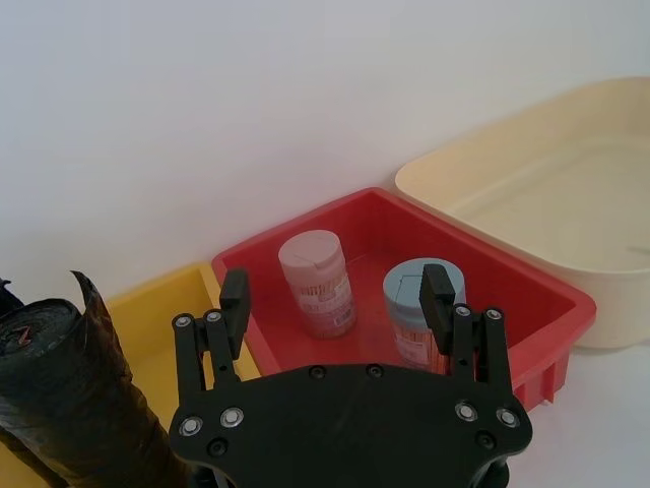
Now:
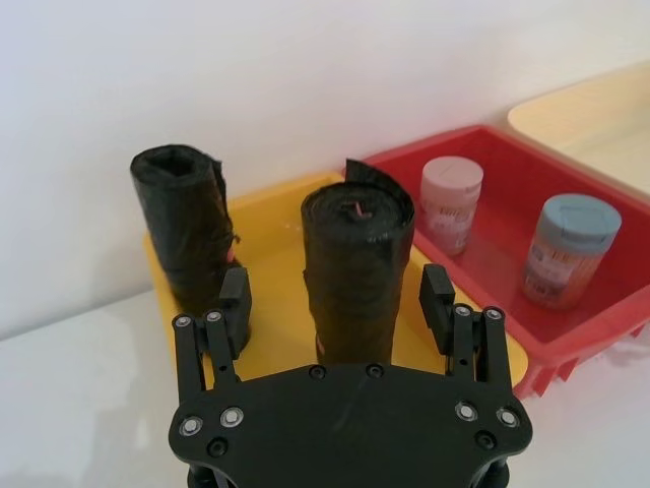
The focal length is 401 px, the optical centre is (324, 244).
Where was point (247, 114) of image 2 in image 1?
[81, 224]
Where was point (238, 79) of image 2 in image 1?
[60, 194]
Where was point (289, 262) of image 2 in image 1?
[163, 366]
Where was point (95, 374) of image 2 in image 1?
out of view
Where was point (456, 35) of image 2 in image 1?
[308, 109]
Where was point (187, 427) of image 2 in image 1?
on the gripper
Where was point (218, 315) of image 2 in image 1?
on the gripper
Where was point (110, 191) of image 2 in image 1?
out of view
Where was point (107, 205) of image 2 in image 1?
out of view
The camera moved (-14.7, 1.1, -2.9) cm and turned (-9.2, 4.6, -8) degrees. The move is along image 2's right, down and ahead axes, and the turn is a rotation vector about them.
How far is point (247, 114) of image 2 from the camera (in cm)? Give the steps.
Same point in image 1: (81, 224)
Lens distortion: small
With the camera's turn undone = (81, 224) rotated by (9.2, -4.6, 8) degrees = (37, 116)
Shift in x = 37 - 247 = -210 px
Pixels from centre = 37 - 324 = -287 px
Depth = (focal length * move right - pixels from centre * move ahead) / shift = (401 * (-14.7) - (-287) * (-2.9)) / (-210) = (-5894.7 - 832.3) / (-210) = -6727 / (-210) = 32.0 cm
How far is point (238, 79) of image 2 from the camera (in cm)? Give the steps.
Same point in image 1: (60, 194)
Lens distortion: small
With the camera's turn undone = (60, 194) rotated by (9.2, -4.6, 8) degrees = (14, 78)
Shift in x = 14 - 238 = -224 px
Pixels from centre = 14 - 324 = -310 px
Depth = (focal length * move right - pixels from centre * move ahead) / shift = (401 * (-14.7) - (-310) * (-2.9)) / (-224) = (-5894.7 - 899) / (-224) = -6793.7 / (-224) = 30.3 cm
